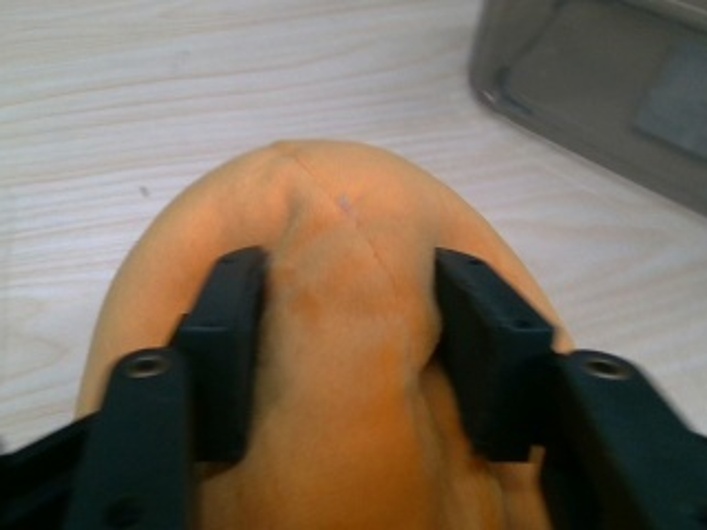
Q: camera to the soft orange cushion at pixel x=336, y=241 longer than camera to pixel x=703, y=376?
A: No
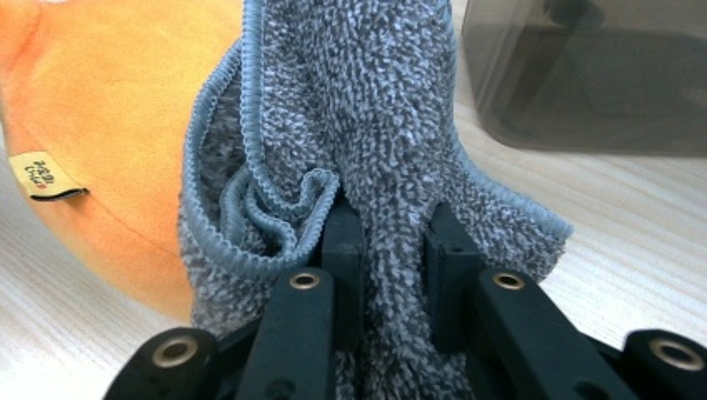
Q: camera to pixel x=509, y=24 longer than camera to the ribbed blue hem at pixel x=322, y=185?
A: Yes
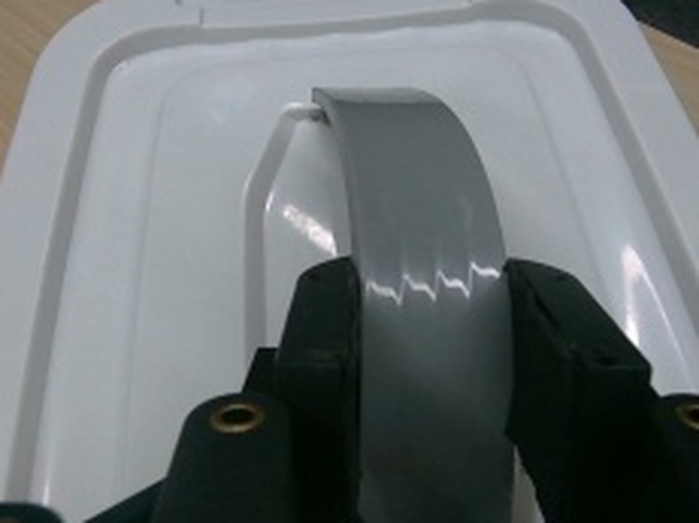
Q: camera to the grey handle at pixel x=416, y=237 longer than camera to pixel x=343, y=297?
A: Yes
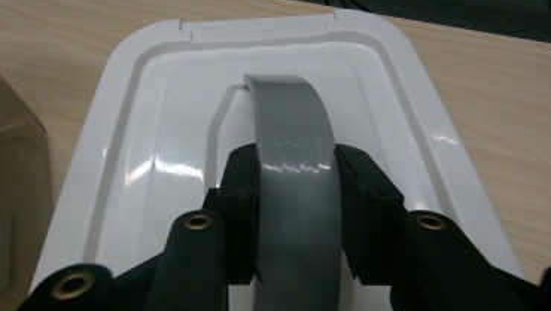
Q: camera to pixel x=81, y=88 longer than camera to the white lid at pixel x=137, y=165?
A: Yes
